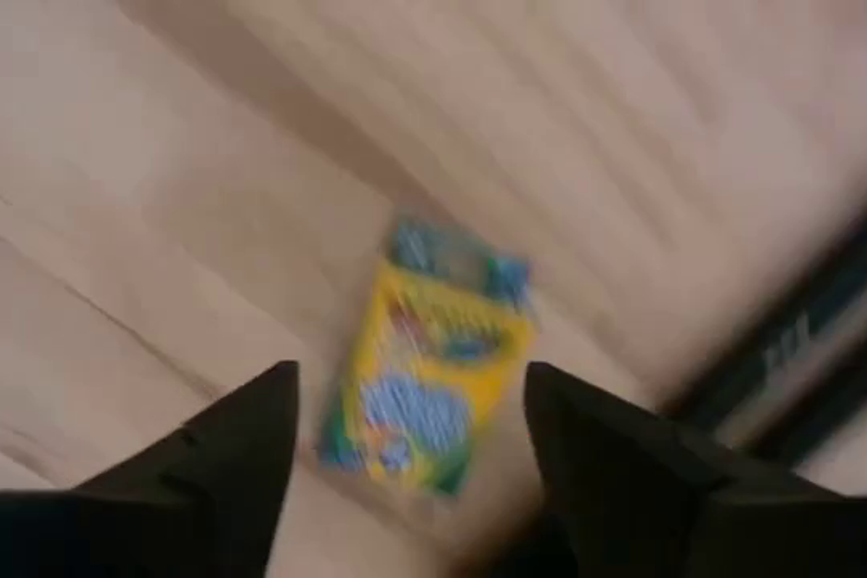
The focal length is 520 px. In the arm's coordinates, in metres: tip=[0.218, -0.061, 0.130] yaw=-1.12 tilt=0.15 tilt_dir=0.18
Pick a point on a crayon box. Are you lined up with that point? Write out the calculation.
Crayon box: at (424, 373)
Going straight down, the gripper lands at: (381, 275)
Gap right in the image ~ 0.020 m
Gap up in the image ~ -0.045 m
Image right, in the arm's axes = (cos(yaw), sin(yaw)) = (cos(-1.12), sin(-1.12)) = (0.436, -0.900)
Image up, in the arm's axes = (-sin(yaw), cos(yaw)) = (0.900, 0.436)
Move = gap right * image right + gap up * image up = 0.020 * (0.436, -0.900) + (-0.045) * (0.900, 0.436) = (-0.032, -0.038) m
Goal = tip + move = (0.218, -0.061) + (-0.032, -0.038) = (0.186, -0.099) m
Length of the move = sqrt((-0.032)**2 + (-0.038)**2) = 0.050 m
Lined up (within 0.02 m)? 0.050 >= 0.02, so no
